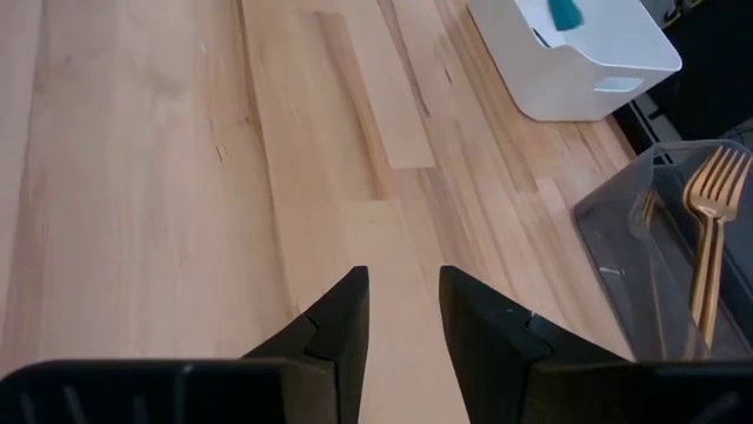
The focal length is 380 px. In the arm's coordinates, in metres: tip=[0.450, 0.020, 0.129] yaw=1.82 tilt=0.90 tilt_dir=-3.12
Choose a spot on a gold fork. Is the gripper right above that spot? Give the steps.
Gold fork: pixel (714, 194)
Where the gripper would land: (327, 355)
Offset right in the picture ≈ 0.311 m
Offset up in the picture ≈ 0.133 m
Picture right, in the arm's axes = (cos(yaw), sin(yaw)) = (cos(1.82), sin(1.82)) = (-0.247, 0.969)
Picture up, in the arm's axes = (-sin(yaw), cos(yaw)) = (-0.969, -0.247)
Move = offset right · picture right + offset up · picture up = 0.311 · (-0.247, 0.969) + 0.133 · (-0.969, -0.247) = (-0.206, 0.269) m
New position = tip + move = (0.450, 0.020) + (-0.206, 0.269) = (0.244, 0.289) m
Length of the move = √((-0.206)² + 0.269²) = 0.339 m
Lined up (within 0.02 m)? 0.339 ≥ 0.02, so no
